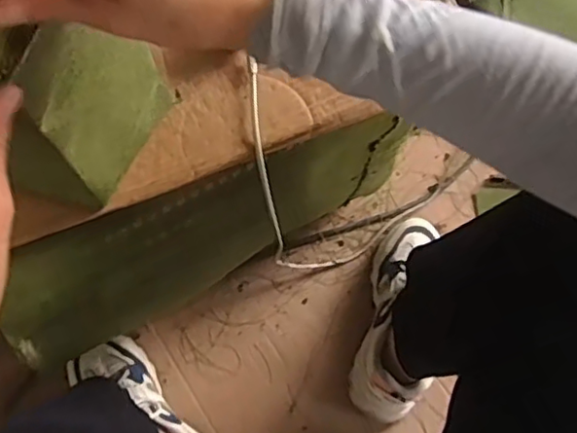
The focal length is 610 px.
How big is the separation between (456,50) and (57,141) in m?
0.246

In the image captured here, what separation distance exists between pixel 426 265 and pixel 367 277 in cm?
18.7

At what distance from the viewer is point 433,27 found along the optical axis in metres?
0.272

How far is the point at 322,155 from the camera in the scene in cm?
67.8

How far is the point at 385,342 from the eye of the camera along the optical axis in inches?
29.54

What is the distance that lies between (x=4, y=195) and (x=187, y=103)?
0.300 meters

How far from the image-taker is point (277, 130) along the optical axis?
54.6 centimetres

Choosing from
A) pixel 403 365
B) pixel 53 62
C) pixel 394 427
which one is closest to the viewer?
pixel 53 62

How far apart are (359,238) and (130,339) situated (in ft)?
1.109

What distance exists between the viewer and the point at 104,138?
1.528 ft

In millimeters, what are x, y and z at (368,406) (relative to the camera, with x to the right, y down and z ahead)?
(97, 229, 782)

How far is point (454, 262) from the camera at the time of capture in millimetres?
620

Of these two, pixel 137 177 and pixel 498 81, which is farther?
pixel 137 177

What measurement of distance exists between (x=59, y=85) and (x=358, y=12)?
183 mm

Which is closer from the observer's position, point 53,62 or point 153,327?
point 53,62

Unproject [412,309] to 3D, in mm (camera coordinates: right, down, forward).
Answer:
(136, 101, 697)

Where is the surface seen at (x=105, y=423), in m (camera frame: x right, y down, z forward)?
(-0.196, 0.218, 0.671)

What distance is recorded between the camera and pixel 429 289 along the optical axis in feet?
2.183

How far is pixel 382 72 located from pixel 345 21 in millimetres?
29

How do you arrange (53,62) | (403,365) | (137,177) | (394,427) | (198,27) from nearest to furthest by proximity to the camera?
(198,27) < (53,62) < (137,177) < (403,365) < (394,427)

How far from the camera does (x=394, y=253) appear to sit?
81.8 centimetres

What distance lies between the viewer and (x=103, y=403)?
2.200 ft
